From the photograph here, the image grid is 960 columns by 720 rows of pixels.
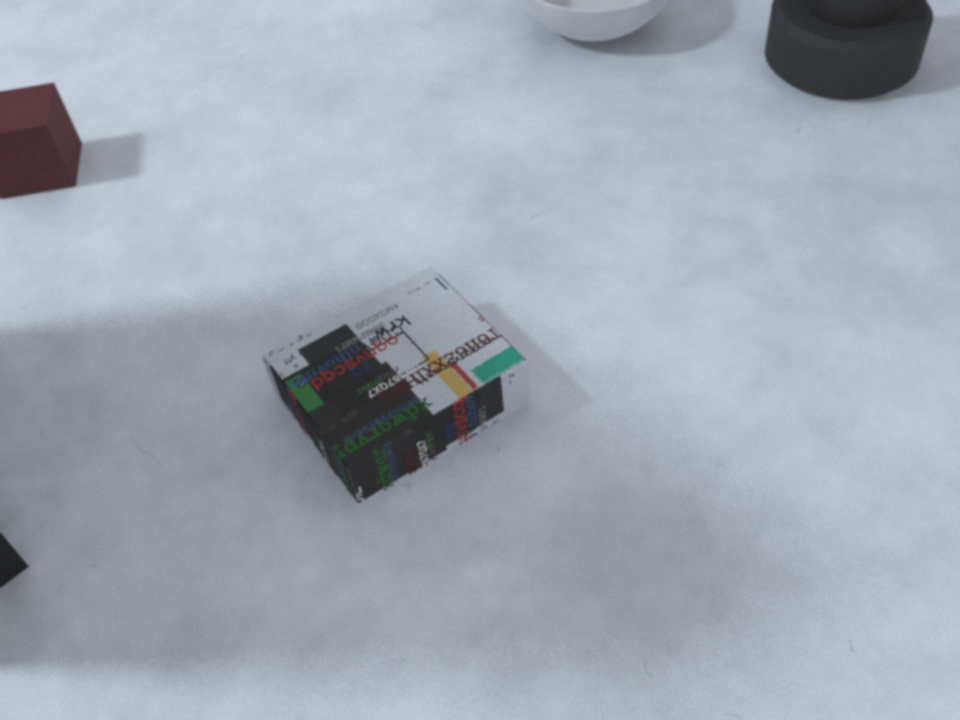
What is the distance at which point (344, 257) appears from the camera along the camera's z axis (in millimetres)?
490

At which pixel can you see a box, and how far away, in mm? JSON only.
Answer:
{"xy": [397, 382], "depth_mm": 398}

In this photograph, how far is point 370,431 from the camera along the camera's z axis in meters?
0.38

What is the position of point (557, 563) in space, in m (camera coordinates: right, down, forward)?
(0.029, 0.076, 0.370)

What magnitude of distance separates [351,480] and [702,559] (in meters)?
0.14

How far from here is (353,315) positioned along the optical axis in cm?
42.4

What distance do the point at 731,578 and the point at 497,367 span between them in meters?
0.12

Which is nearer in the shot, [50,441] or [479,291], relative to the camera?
[50,441]

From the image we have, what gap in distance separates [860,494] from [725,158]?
0.686ft

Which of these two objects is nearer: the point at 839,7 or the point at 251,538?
the point at 251,538

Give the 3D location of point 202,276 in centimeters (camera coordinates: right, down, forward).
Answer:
(-13.7, -4.1, 48.8)

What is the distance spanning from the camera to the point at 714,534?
0.37m

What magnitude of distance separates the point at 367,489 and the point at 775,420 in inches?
6.61

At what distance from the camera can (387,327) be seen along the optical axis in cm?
41.8

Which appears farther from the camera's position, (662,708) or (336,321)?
(336,321)

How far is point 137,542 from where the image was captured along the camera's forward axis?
0.39 metres

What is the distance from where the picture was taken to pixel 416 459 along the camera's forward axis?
15.59 inches

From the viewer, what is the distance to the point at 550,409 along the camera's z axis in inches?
16.46
